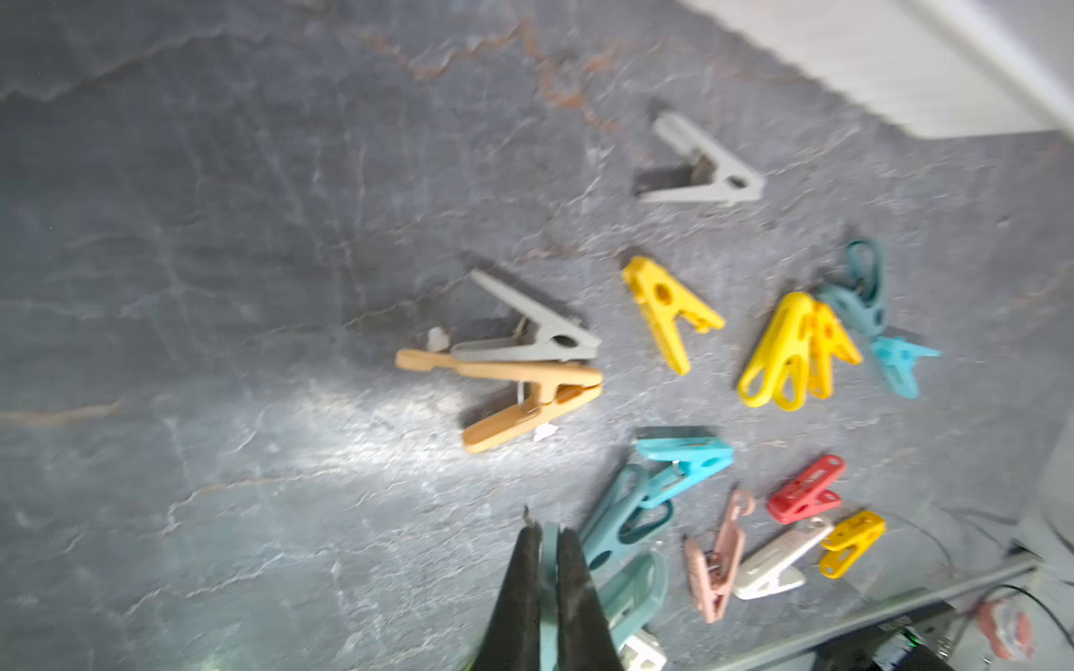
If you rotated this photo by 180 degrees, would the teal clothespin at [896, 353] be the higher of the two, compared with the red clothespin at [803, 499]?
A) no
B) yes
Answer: A)
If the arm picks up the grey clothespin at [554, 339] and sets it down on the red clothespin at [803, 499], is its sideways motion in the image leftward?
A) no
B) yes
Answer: A)
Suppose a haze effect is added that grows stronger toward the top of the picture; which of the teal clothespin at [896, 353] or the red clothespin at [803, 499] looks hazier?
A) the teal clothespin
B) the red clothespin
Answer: A)
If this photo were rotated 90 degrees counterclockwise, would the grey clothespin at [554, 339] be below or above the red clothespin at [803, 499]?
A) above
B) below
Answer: B)
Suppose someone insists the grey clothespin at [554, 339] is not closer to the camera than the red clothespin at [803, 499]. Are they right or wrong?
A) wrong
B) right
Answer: A)
